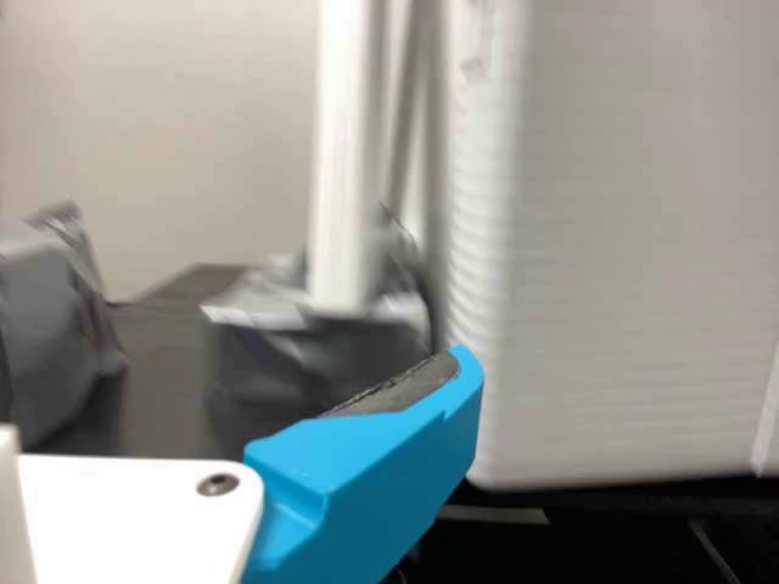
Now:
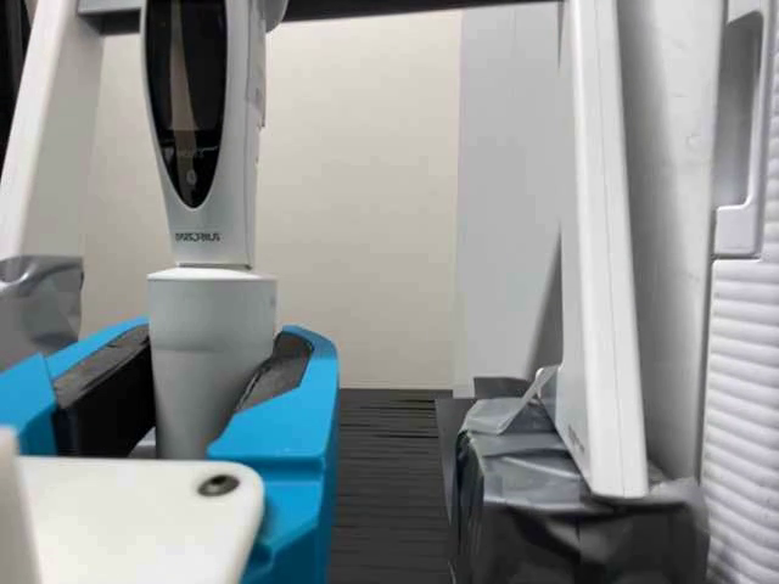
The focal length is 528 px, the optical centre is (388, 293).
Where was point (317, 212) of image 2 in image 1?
[243, 78]
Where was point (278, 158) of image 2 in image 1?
[197, 15]
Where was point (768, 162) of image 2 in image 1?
out of view
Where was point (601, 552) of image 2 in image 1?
[325, 365]
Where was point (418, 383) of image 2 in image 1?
hidden
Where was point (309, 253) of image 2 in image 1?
[237, 125]
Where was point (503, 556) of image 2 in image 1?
[230, 369]
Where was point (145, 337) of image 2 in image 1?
out of view
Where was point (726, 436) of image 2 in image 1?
[458, 257]
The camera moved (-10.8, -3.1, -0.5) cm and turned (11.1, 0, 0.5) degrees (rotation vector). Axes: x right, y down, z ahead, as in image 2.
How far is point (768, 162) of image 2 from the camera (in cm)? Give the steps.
In image 1: out of view, so can't triangulate
Estimated depth: about 19.7 cm
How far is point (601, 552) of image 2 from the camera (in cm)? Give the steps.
In image 1: (325, 365)
Lens distortion: small
Corrected for the turn = (325, 365) rotated by (-11.1, 0, -0.5) degrees = (323, 474)
Disparity in x = 323 - 601 = -278 px
Pixels from centre = 323 - 388 = -65 px
Depth = (focal length * move right - pixels from centre * move ahead) / disparity = (528 * (-10.8) - (-65) * (-0.5)) / (-278) = (-5702.4 - 32.5) / (-278) = -5734.9 / (-278) = 20.6 cm
